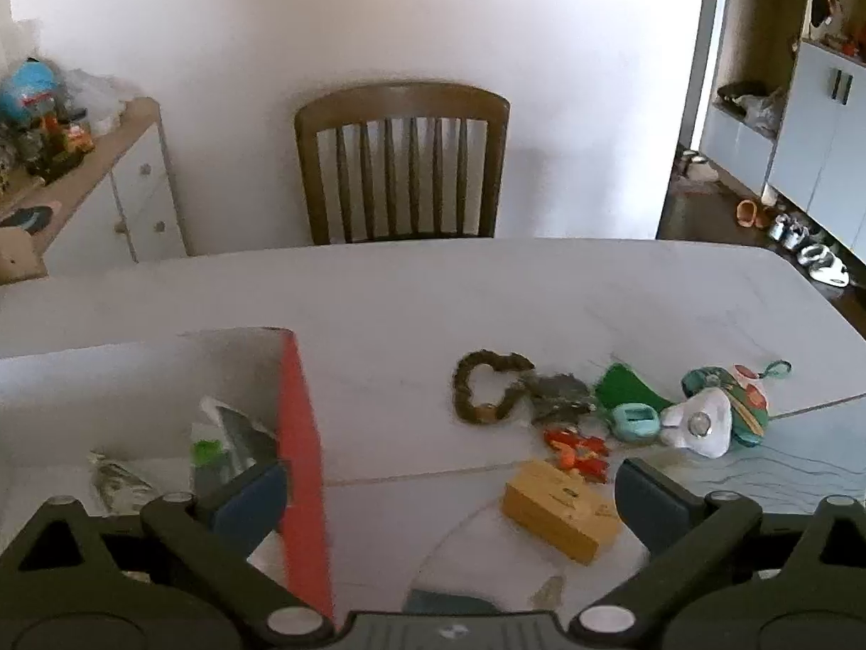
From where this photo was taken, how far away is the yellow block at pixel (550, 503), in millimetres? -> 307 millimetres.
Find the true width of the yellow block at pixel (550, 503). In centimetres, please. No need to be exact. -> 4 centimetres.
